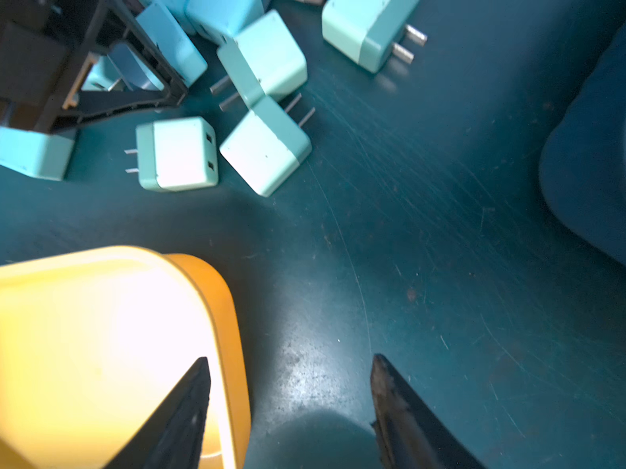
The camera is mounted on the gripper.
the yellow tray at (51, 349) lateral side vs the fingertips ... left
end effector to the yellow tray axial ... 0.079m
